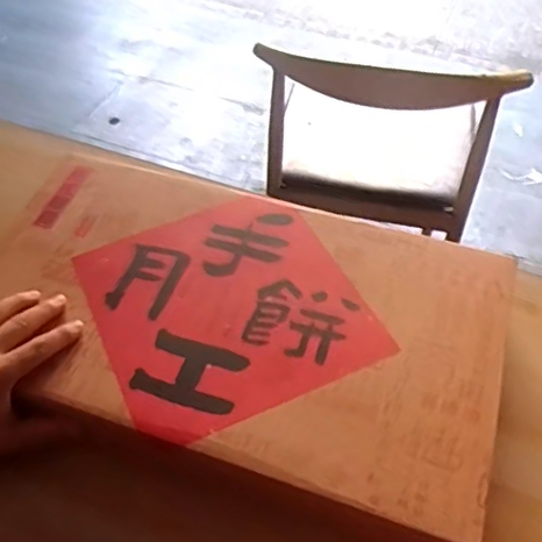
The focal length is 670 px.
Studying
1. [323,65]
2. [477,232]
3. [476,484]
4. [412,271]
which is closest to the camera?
[476,484]

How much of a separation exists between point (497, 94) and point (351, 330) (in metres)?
0.652

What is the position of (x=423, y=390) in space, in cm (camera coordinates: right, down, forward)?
(12.2, 9.5, 55.0)

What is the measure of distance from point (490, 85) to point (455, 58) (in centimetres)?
152.7

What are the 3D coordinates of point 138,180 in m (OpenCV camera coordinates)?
(-0.142, -0.097, 0.703)

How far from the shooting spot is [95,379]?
55.2 cm

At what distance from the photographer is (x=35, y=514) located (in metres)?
0.521

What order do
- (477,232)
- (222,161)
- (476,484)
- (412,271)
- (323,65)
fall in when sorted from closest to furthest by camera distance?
(476,484), (412,271), (323,65), (477,232), (222,161)

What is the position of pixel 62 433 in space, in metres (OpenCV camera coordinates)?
(-0.172, 0.133, 0.544)

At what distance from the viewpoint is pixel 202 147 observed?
83.38 inches

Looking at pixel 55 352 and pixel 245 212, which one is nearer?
pixel 55 352

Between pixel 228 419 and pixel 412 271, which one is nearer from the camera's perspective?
pixel 228 419

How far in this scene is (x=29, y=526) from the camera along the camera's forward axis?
20.34 inches

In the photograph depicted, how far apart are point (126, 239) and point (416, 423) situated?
325 millimetres

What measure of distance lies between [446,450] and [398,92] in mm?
725

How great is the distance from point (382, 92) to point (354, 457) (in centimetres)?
74.5

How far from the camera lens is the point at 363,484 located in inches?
19.71

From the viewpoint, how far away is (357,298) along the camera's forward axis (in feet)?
2.002

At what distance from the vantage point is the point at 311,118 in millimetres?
1476

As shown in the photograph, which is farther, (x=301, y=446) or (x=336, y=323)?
(x=336, y=323)

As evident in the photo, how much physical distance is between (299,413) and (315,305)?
10.8 cm

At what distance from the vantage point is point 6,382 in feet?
1.745

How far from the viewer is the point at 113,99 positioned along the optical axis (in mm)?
2275
